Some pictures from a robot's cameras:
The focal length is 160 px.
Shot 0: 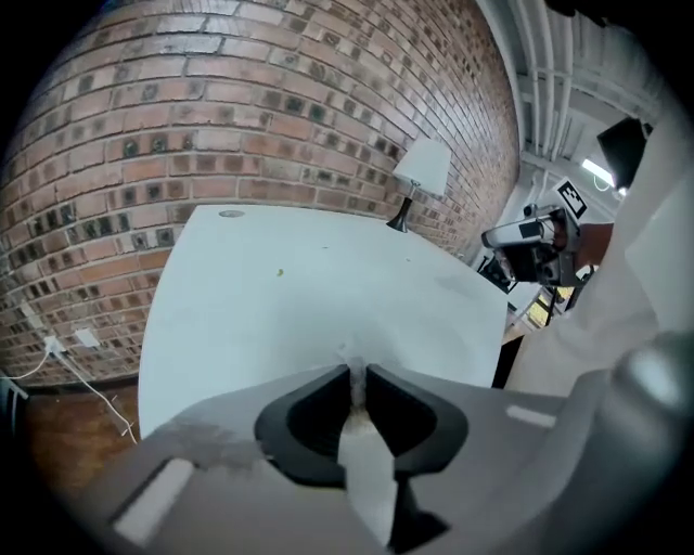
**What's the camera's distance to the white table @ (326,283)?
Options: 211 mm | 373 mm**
211 mm

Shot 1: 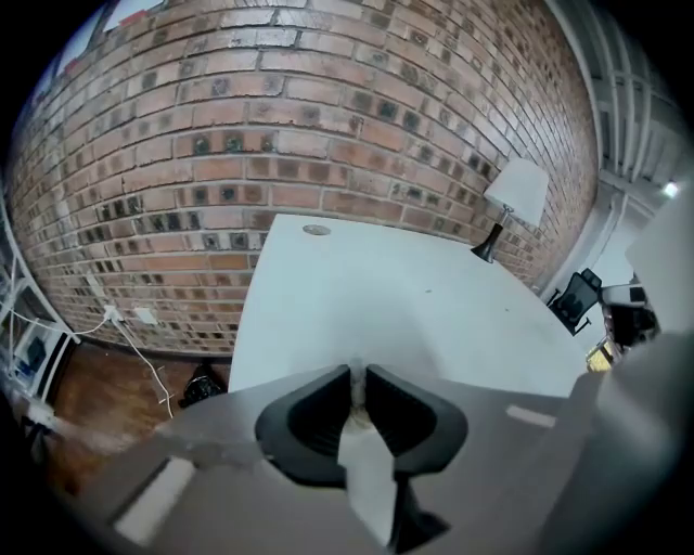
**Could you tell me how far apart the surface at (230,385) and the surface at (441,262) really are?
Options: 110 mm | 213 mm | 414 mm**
414 mm

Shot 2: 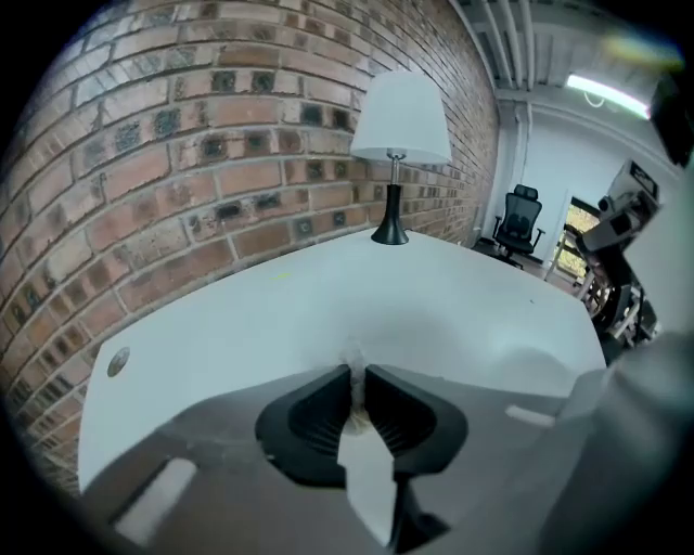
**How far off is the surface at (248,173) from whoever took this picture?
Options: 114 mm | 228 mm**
228 mm

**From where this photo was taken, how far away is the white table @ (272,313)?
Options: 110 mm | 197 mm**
197 mm

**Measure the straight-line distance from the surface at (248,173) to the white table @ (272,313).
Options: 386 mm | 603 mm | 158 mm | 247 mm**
247 mm

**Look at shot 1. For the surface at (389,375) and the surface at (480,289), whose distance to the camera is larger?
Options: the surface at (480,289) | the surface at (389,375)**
the surface at (480,289)

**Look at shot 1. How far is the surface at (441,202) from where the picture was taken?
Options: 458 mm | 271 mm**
458 mm

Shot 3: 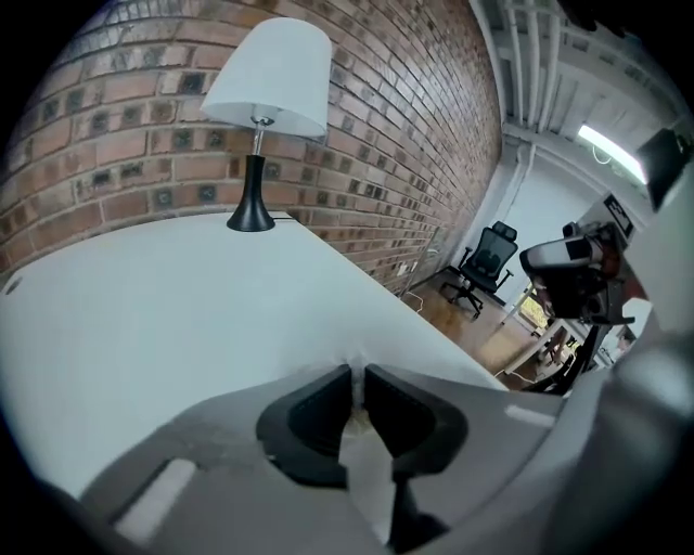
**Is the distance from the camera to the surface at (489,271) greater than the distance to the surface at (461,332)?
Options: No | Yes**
Yes

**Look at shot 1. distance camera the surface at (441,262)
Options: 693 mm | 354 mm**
354 mm

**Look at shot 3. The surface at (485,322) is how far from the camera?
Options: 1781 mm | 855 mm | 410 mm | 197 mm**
1781 mm

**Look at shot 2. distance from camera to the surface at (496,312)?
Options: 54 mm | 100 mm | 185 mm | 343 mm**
185 mm

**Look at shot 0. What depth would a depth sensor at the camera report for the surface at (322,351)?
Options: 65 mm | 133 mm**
133 mm

